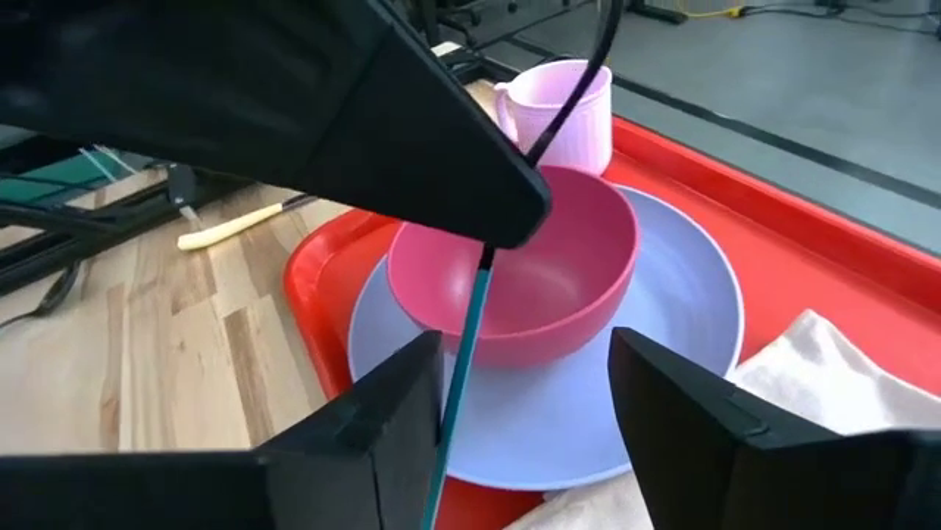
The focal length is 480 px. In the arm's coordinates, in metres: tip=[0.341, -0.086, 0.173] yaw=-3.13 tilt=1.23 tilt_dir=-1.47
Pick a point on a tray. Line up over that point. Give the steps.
Tray: pixel (815, 262)
Spot straight below the gripper: (525, 348)
Error right in the picture: about 0.185 m
Error up in the picture: about 0.180 m
Picture right, in the arm's axes = (cos(yaw), sin(yaw)) = (cos(-3.13), sin(-3.13)) = (-1.000, -0.012)
Picture up, in the arm's axes = (-sin(yaw), cos(yaw)) = (0.012, -1.000)
Move = error right * picture right + error up * picture up = 0.185 * (-1.000, -0.012) + 0.180 * (0.012, -1.000) = (-0.183, -0.182) m
Goal = tip + move = (0.341, -0.086) + (-0.183, -0.182) = (0.158, -0.268) m
Length of the move = sqrt((-0.183)^2 + (-0.182)^2) = 0.258 m
Already lined up (within 0.02 m)? 0.258 >= 0.02, so no
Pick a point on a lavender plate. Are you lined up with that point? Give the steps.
Lavender plate: pixel (537, 436)
Spot straight below the gripper: (525, 348)
Error right in the picture: about -0.018 m, after correcting for the viewing angle (in raw pixels, the point is right of the landing spot)
Error up in the picture: about 0.074 m, after correcting for the viewing angle (in raw pixels, the point is below the landing spot)
Picture right, in the arm's axes = (cos(yaw), sin(yaw)) = (cos(-3.13), sin(-3.13)) = (-1.000, -0.012)
Picture up, in the arm's axes = (-sin(yaw), cos(yaw)) = (0.012, -1.000)
Move = error right * picture right + error up * picture up = -0.018 * (-1.000, -0.012) + 0.074 * (0.012, -1.000) = (0.019, -0.074) m
Goal = tip + move = (0.341, -0.086) + (0.019, -0.074) = (0.360, -0.160) m
Length of the move = sqrt(0.019^2 + (-0.074)^2) = 0.076 m
Lined up (within 0.02 m)? 0.076 >= 0.02, so no
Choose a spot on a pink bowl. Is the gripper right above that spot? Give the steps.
Pink bowl: pixel (560, 280)
Spot straight below the gripper: (525, 348)
Error right in the picture: about 0.011 m
Error up in the picture: about 0.172 m
Picture right, in the arm's axes = (cos(yaw), sin(yaw)) = (cos(-3.13), sin(-3.13)) = (-1.000, -0.012)
Picture up, in the arm's axes = (-sin(yaw), cos(yaw)) = (0.012, -1.000)
Move = error right * picture right + error up * picture up = 0.011 * (-1.000, -0.012) + 0.172 * (0.012, -1.000) = (-0.009, -0.172) m
Goal = tip + move = (0.341, -0.086) + (-0.009, -0.172) = (0.332, -0.258) m
Length of the move = sqrt((-0.009)^2 + (-0.172)^2) = 0.172 m
Lined up (within 0.02 m)? 0.172 >= 0.02, so no
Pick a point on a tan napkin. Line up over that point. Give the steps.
Tan napkin: pixel (812, 373)
Spot straight below the gripper: (525, 348)
Error right in the picture: about 0.137 m
Error up in the picture: about 0.089 m, after correcting for the viewing angle (in raw pixels, the point is below the landing spot)
Picture right, in the arm's axes = (cos(yaw), sin(yaw)) = (cos(-3.13), sin(-3.13)) = (-1.000, -0.012)
Picture up, in the arm's axes = (-sin(yaw), cos(yaw)) = (0.012, -1.000)
Move = error right * picture right + error up * picture up = 0.137 * (-1.000, -0.012) + 0.089 * (0.012, -1.000) = (-0.136, -0.091) m
Goal = tip + move = (0.341, -0.086) + (-0.136, -0.091) = (0.205, -0.177) m
Length of the move = sqrt((-0.136)^2 + (-0.091)^2) = 0.164 m
Already lined up (within 0.02 m)? 0.164 >= 0.02, so no
